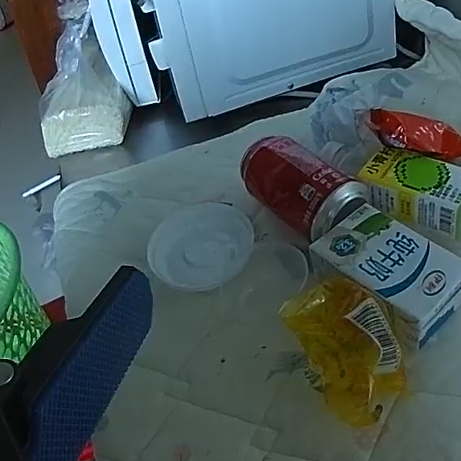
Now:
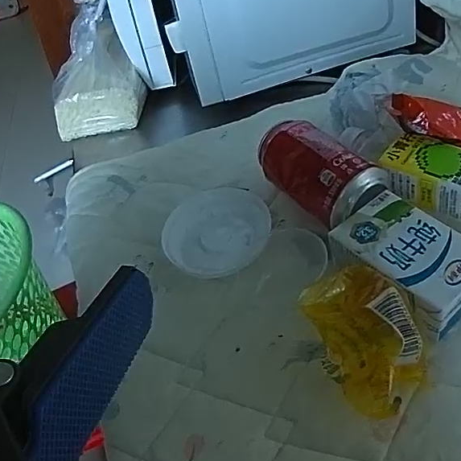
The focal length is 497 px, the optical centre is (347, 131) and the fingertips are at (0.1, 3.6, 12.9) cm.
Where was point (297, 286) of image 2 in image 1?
[279, 299]
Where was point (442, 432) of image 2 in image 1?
[423, 439]
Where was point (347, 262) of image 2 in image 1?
[327, 275]
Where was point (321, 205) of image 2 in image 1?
[301, 219]
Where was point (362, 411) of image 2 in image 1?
[344, 419]
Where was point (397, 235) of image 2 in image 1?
[376, 247]
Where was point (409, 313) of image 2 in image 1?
[388, 323]
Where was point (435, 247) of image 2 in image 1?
[414, 258]
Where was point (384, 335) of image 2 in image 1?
[363, 345]
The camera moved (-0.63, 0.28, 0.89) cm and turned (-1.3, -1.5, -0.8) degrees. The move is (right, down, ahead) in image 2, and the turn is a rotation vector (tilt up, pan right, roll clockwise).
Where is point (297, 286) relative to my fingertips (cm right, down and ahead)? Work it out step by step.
Same point in image 1: (279, 299)
Lens distortion: small
Corrected for the turn = (279, 299) rotated by (1.3, 1.5, 0.8) degrees = (290, 285)
Disparity in x = 290 - 297 = -7 px, too small to triangulate
Depth ≈ 37.0 cm
Right of the camera ≈ -3.9 cm
Down from the camera ≈ 12.0 cm
From the fingertips = (right, down, depth) - fingertips = (-3.9, 12.0, 37.0) - (0.1, 3.6, 12.9) = (-4.0, 8.4, 24.1) cm
Would the fingertips close on that exact spot? no
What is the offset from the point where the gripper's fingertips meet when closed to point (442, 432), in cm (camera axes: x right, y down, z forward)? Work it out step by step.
Same point in image 1: (423, 439)
Lens distortion: too large to triangulate
Depth ≈ 26.7 cm
Right of the camera ≈ 6.0 cm
Down from the camera ≈ 19.0 cm
From the fingertips = (right, down, depth) - fingertips = (6.0, 19.0, 26.7) - (0.1, 3.6, 12.9) = (5.9, 15.4, 13.8) cm
Would the fingertips close on that exact spot? no
